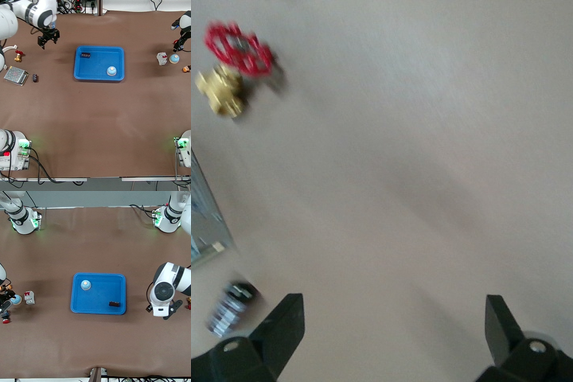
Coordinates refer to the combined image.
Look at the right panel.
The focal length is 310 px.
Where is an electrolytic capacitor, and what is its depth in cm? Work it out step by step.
Position in the image: (231, 306)
Edges: (220, 299), (242, 316)
Apparent size = √((242 - 220)² + (316 - 299)²) = 28 px
Real size ≈ 2.6 cm
Distance = focal length · real size / apparent size = 310 · 2.6 / 28 = 28.8 cm
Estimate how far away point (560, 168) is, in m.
0.22
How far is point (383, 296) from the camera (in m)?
0.27
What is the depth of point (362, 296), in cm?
27.2
